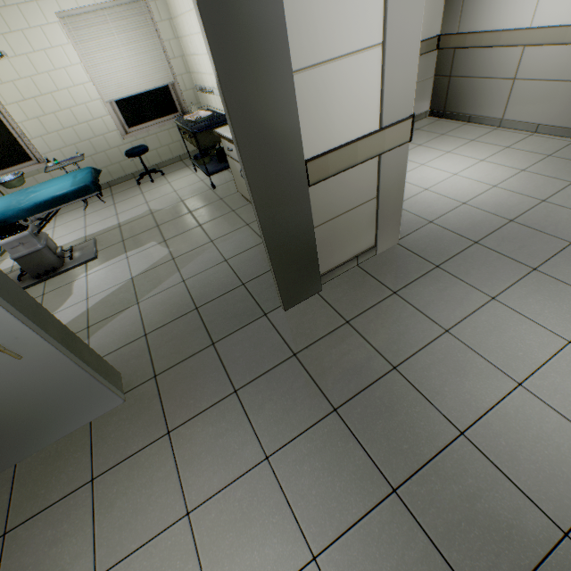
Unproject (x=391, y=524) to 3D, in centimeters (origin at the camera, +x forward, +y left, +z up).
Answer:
(139, -51, -116)

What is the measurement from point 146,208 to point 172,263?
186cm

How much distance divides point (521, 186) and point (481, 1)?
2802 millimetres

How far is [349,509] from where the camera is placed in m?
1.45

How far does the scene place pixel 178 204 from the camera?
14.7 ft

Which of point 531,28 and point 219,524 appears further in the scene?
point 531,28

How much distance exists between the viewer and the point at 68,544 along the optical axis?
1570 millimetres

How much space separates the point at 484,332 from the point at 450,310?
270mm

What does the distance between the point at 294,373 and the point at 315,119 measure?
169 centimetres

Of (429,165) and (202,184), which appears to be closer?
(429,165)

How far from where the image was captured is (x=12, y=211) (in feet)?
9.87

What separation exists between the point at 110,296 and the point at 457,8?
608 centimetres

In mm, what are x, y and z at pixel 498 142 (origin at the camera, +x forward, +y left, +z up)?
(4000, -2981, 2006)

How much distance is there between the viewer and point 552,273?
2.26 m

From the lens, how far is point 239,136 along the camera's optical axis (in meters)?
1.52

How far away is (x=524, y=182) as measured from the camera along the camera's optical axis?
320 cm

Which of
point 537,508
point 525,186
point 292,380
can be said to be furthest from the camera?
point 525,186

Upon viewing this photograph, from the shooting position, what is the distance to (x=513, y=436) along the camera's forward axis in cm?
155

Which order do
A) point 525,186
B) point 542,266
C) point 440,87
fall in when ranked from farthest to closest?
point 440,87 > point 525,186 > point 542,266

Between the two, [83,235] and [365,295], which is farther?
[83,235]

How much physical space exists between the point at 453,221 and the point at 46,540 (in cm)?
395

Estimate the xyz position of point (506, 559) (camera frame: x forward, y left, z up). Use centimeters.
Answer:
(124, -96, -119)

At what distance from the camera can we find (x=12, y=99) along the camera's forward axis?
4430 mm
